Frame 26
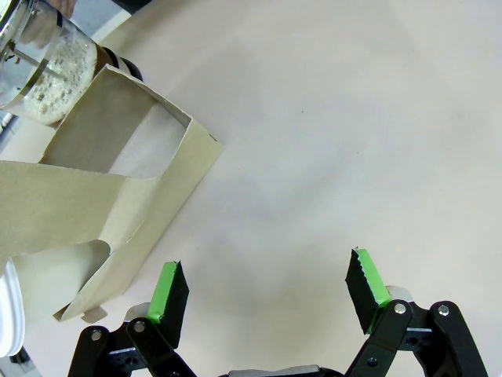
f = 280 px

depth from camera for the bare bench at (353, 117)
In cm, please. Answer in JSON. {"result_cm": 23.4}
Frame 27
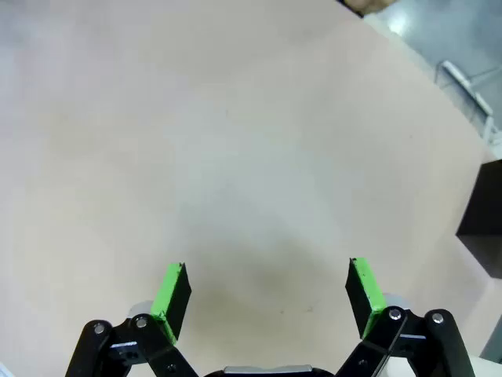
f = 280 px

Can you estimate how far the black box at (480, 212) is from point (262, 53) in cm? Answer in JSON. {"result_cm": 29.9}
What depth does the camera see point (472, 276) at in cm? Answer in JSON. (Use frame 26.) {"result_cm": 20.6}
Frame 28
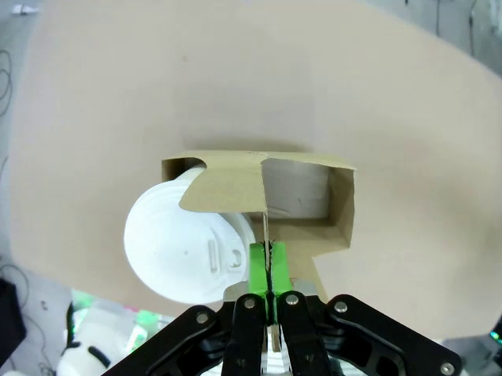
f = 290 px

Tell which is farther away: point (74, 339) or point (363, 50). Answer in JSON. {"result": "point (74, 339)"}
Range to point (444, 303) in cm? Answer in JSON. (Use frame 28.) {"result_cm": 48.2}
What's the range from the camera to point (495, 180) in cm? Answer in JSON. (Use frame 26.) {"result_cm": 20.7}
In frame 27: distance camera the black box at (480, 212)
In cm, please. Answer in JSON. {"result_cm": 24.9}
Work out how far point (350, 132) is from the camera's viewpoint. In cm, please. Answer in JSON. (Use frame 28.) {"result_cm": 41.9}
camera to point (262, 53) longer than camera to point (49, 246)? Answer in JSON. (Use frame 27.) {"result": true}
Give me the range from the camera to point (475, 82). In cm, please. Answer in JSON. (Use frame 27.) {"result_cm": 137.5}
